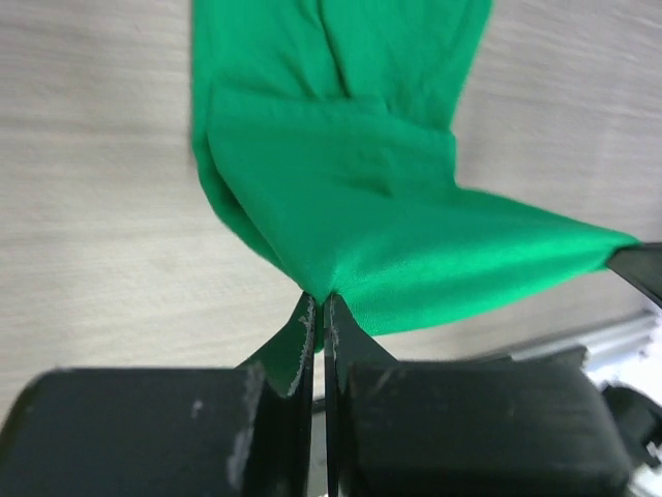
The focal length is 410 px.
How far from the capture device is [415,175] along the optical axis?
31.8cm

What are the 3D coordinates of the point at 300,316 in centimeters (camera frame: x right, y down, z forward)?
(-0.9, 1.9, 11.7)

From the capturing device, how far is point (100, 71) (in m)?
0.223

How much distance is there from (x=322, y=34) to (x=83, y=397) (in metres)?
0.282

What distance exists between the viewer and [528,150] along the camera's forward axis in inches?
15.78

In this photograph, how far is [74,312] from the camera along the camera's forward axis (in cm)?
25.5

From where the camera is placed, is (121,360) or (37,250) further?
(121,360)

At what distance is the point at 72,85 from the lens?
0.720 ft

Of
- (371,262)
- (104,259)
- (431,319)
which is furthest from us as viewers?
(104,259)

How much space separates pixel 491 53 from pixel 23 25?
0.328 m

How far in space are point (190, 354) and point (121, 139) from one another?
158mm

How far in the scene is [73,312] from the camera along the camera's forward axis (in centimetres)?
25.5

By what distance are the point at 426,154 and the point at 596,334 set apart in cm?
45.1

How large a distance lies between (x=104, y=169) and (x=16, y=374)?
0.462ft

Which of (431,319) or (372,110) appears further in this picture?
(372,110)

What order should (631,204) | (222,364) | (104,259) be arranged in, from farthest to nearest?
(631,204) → (222,364) → (104,259)

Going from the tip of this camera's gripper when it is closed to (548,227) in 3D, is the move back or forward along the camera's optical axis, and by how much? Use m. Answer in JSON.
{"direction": "forward", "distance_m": 0.065}

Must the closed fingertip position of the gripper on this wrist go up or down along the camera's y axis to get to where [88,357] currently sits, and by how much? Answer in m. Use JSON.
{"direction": "down", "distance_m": 0.053}

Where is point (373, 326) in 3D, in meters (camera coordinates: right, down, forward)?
(0.017, 0.031, 0.164)

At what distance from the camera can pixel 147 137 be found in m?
0.244

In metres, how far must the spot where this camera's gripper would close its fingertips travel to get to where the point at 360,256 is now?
0.021

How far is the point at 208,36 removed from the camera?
23.8 centimetres

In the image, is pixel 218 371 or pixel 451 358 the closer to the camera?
pixel 218 371

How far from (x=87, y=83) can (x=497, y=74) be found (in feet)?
1.033

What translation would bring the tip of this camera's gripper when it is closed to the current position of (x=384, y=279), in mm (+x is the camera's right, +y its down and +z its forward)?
(24, -7, 10)

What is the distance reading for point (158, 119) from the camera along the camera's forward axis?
24.4 centimetres

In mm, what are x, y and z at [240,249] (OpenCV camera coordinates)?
(-66, -1, 294)
